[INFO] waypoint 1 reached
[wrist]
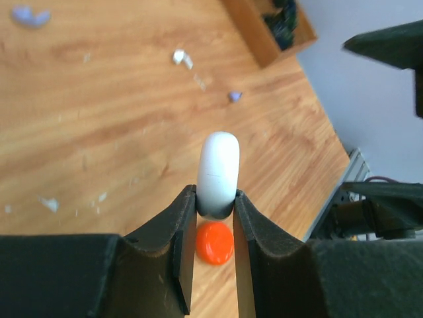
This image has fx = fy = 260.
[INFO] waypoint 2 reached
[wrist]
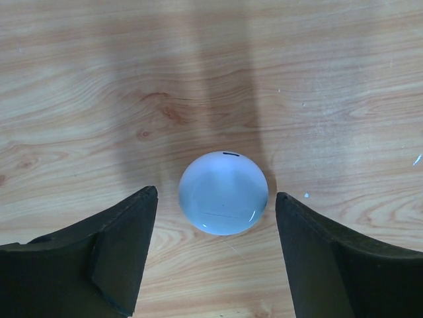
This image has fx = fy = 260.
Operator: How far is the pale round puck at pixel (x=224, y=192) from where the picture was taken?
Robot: 5.2 inches
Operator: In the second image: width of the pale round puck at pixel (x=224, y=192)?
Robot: 1.9 inches
